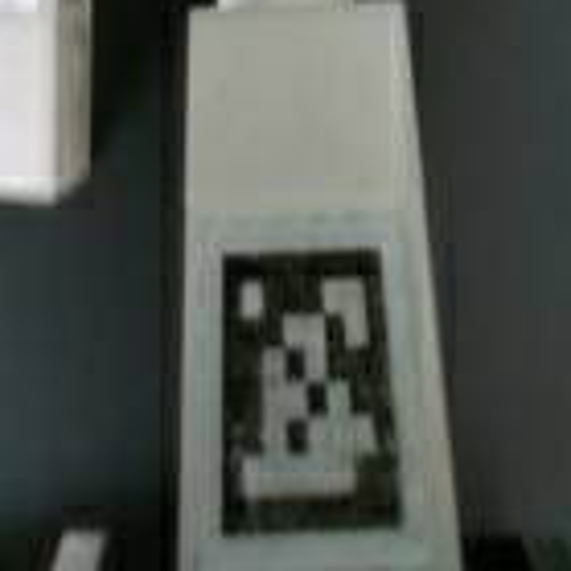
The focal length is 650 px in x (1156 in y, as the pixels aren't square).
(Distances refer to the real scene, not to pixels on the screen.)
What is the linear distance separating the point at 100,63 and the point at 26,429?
49 mm

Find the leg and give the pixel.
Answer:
(301, 318)

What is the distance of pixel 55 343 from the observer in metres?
0.143

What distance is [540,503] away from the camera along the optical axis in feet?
0.522

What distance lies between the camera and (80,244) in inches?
5.58

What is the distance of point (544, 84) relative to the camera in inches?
5.83

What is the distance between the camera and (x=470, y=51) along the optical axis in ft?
0.478

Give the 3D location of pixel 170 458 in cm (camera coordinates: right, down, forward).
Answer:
(-2.6, 2.2, 14.9)

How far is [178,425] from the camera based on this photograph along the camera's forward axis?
0.148 m

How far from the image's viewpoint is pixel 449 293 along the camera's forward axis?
15.1 centimetres

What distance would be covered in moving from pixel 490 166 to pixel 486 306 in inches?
0.72

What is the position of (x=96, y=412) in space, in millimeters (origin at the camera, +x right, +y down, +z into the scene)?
(-43, 16, 146)

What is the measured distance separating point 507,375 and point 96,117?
0.327 feet

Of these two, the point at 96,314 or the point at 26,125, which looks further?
the point at 96,314

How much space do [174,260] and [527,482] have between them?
89 mm

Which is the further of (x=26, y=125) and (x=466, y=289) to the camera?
(x=466, y=289)

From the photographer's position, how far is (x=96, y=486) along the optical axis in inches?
5.81
